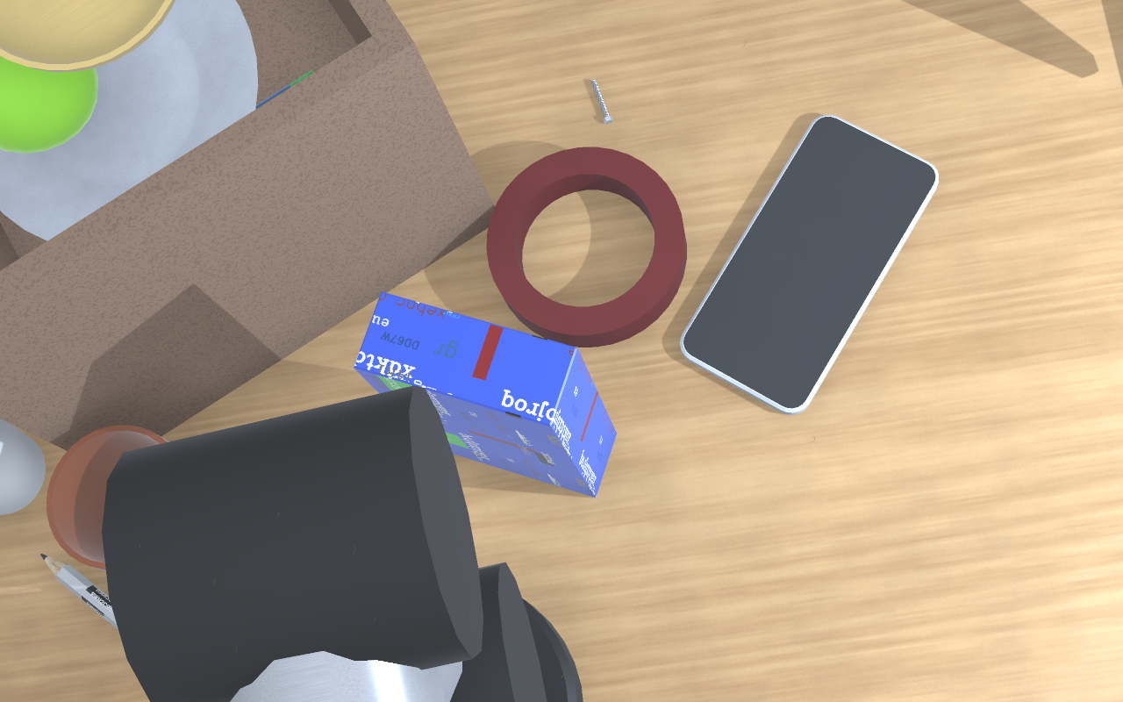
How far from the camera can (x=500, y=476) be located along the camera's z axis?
0.849 meters

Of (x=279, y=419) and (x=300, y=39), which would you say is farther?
(x=300, y=39)

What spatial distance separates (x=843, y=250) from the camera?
2.784 feet

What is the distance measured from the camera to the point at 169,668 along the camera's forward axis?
1.840 feet

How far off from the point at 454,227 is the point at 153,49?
185mm

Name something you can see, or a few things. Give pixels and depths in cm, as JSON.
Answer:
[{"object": "phone", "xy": [809, 263], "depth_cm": 84.9}]

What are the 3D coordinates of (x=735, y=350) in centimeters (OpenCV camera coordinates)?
(9.3, 0.0, 84.2)

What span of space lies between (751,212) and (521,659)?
0.296 meters

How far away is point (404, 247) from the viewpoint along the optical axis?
0.848 metres

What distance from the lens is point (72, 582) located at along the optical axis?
855 millimetres

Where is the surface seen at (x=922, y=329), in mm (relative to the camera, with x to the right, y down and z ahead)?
(192, -11, 840)

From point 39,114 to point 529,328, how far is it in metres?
0.276

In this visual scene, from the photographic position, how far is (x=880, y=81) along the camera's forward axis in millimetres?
880

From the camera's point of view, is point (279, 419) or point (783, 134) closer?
point (279, 419)

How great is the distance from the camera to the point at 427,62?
921mm

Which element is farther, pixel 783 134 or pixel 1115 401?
pixel 783 134

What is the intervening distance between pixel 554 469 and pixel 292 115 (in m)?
0.226

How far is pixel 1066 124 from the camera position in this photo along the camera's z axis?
0.859 m
